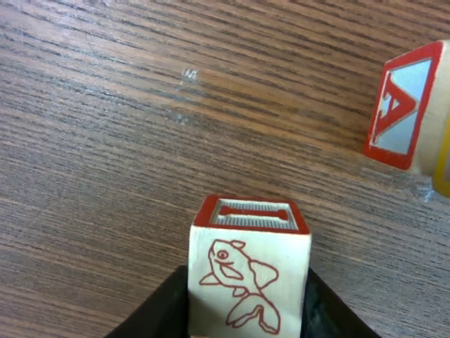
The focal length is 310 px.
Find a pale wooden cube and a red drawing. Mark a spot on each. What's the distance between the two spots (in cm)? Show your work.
Pale wooden cube: at (250, 238), depth ≈ 7.7 cm
Red drawing: at (242, 273), depth ≈ 7.8 cm
Offset across the image ≈ 0.9 cm
Depth offset = 7.8 - 7.7 = 0.1 cm
Total distance = √(offset across the image² + depth offset²) = √(0.9² + 0.1²) = 0.9 cm
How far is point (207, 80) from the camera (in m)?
0.096
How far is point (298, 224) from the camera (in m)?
0.083
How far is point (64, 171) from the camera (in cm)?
10.3
